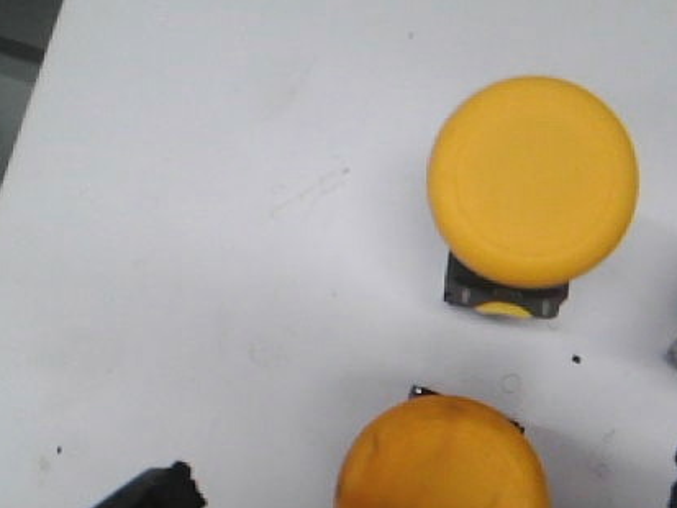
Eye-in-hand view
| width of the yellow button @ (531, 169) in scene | 3.7 cm. |
